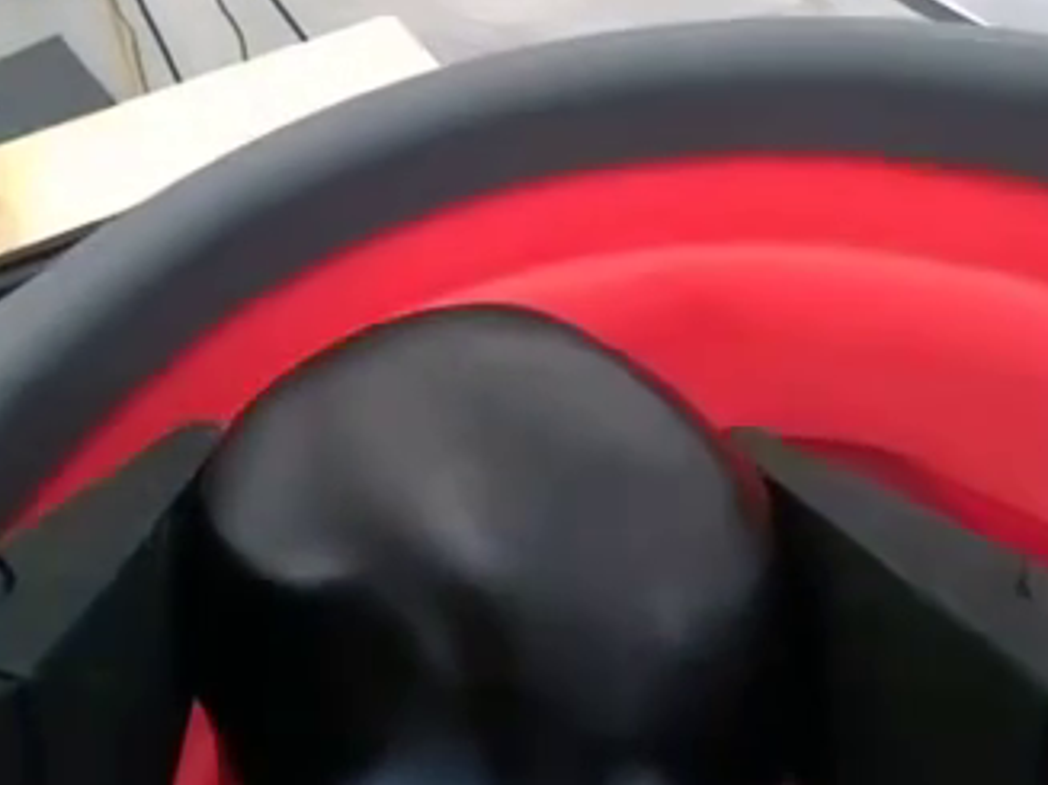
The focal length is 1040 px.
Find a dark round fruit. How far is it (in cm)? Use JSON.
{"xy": [469, 555], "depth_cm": 8.0}
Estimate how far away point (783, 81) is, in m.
0.130
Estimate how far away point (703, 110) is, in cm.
13.2
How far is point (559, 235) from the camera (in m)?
0.137
